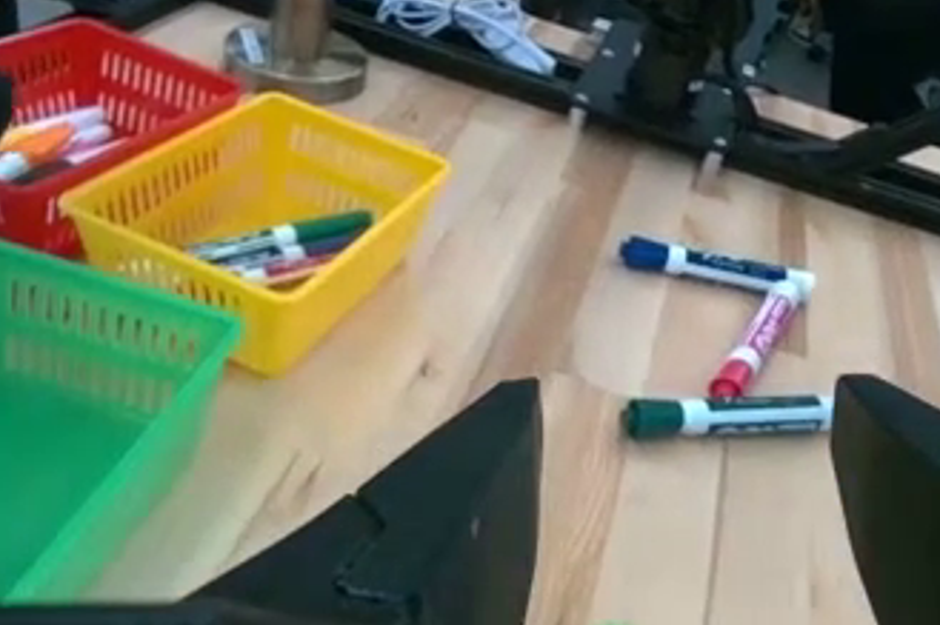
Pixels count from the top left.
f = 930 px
If fog creeps into the image from the top edge, which of the teal Sharpie marker at (755, 415) or the glossy blue marker at (652, 255) is swallowed first? Answer: The glossy blue marker
For someone behind the camera facing the same way, is the teal Sharpie marker at (755, 415) on their left-hand side? Answer: No
